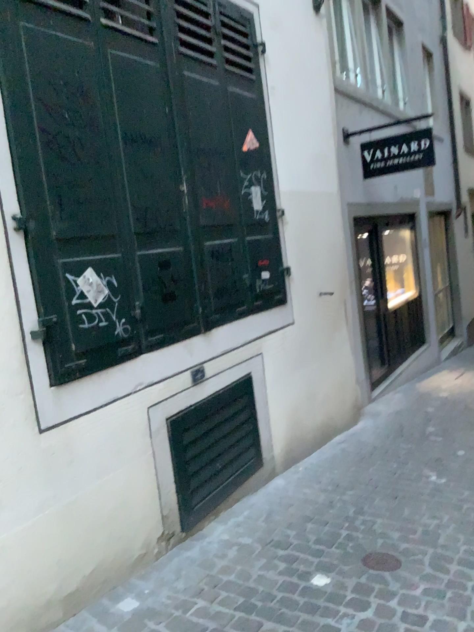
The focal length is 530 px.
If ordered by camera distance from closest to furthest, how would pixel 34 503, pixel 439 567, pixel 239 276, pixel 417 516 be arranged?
pixel 34 503
pixel 439 567
pixel 417 516
pixel 239 276

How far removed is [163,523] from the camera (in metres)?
2.67

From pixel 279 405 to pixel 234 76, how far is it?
7.36 feet

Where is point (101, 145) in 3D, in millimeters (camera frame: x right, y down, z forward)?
(-610, -741, 2393)

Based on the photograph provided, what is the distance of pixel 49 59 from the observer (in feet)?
7.13

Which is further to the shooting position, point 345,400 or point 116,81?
point 345,400

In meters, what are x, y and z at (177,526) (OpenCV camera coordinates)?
(-0.31, 1.14, 2.77)

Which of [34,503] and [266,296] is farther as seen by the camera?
[266,296]

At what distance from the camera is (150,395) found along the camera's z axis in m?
2.65

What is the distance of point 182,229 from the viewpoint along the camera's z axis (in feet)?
9.52

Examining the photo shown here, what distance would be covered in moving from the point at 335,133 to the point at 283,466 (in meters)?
2.97

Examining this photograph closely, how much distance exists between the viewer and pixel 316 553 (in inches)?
104

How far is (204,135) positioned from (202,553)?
2.29 meters

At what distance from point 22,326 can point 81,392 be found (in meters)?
0.41

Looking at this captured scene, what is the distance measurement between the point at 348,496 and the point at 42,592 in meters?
1.92

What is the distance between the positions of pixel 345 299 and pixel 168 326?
8.42ft

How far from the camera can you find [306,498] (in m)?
3.29

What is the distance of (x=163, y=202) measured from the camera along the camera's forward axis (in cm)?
276

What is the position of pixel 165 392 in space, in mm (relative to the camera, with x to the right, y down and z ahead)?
(-367, 434, 2748)

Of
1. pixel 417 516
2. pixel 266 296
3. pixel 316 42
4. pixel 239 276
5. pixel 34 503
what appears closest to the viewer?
pixel 34 503

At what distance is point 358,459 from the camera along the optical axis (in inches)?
158

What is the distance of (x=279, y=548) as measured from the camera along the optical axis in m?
2.69

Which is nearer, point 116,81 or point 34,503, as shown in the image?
point 34,503
